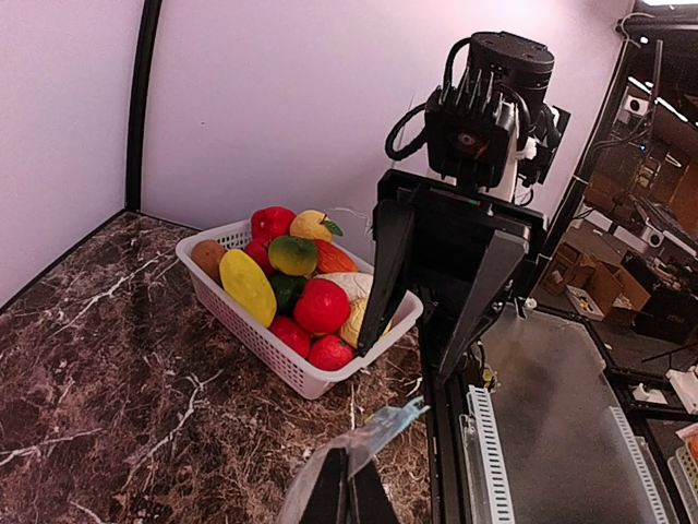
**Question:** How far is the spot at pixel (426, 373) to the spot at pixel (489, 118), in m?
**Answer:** Around 0.547 metres, point to point.

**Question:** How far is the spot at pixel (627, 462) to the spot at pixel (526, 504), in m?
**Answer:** Around 0.298 metres, point to point.

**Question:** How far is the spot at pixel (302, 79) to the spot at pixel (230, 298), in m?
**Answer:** Around 0.476 metres, point to point.

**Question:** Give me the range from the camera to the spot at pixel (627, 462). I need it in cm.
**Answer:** 49.4 centimetres or so.

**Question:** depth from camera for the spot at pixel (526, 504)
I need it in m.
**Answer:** 0.409 metres, roughly.

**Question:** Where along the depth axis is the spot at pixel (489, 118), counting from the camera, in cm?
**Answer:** About 12.9 centimetres from the camera.

